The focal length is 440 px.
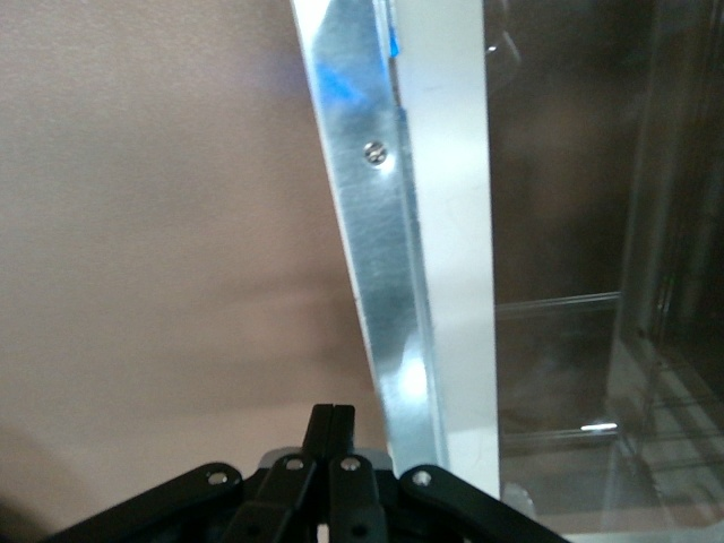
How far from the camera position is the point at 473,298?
13.7 centimetres

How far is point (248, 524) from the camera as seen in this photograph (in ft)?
0.256

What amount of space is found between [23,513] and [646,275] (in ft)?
1.094

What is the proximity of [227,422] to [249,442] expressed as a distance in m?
0.016

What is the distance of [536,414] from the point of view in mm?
199

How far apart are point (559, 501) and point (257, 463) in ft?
0.525

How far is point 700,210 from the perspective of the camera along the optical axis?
0.150m

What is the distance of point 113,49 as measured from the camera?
0.422 ft

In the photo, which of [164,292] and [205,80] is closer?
[205,80]

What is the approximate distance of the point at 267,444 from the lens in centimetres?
21.1

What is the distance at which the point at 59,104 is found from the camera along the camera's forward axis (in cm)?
13.6

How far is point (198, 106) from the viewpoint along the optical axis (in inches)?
5.37

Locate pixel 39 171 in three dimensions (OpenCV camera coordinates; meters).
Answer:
(-0.112, -0.034, 0.147)

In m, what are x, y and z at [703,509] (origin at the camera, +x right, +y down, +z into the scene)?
(0.178, 0.126, 0.230)

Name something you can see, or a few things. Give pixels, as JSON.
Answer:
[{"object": "dark glass window", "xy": [588, 226]}]

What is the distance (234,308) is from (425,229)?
0.290 ft

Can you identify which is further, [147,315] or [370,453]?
[147,315]

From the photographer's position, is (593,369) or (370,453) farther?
(593,369)
